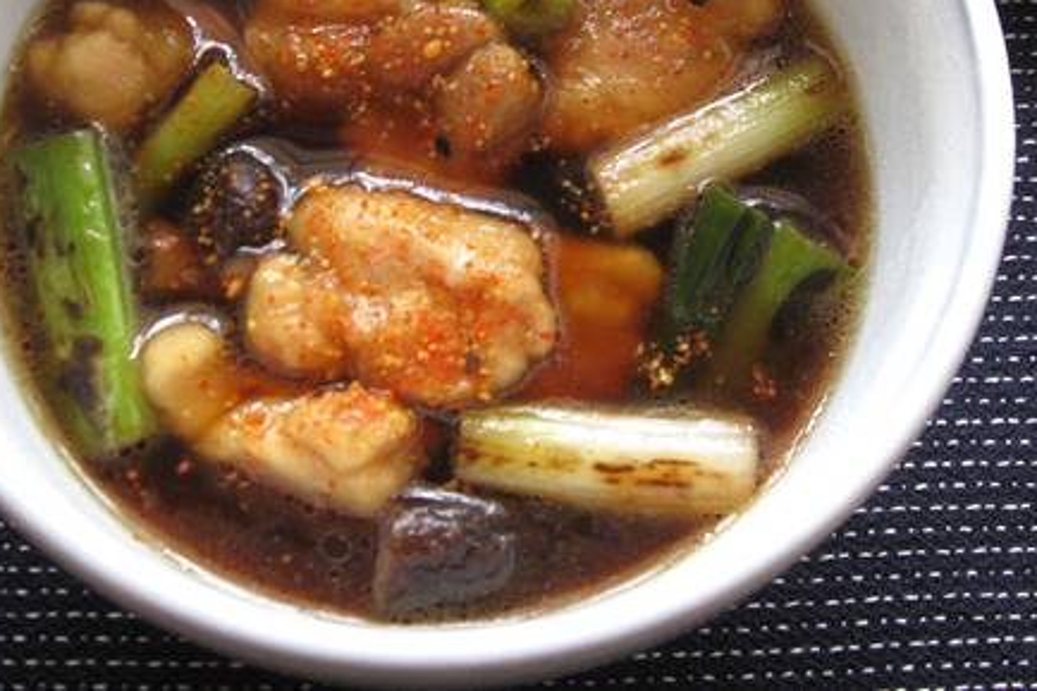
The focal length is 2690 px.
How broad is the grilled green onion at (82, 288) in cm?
1.1
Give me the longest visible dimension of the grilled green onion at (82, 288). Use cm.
3.8
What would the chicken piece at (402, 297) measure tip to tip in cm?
3.7
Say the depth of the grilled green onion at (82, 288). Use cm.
31.9
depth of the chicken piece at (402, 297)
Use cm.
32.6
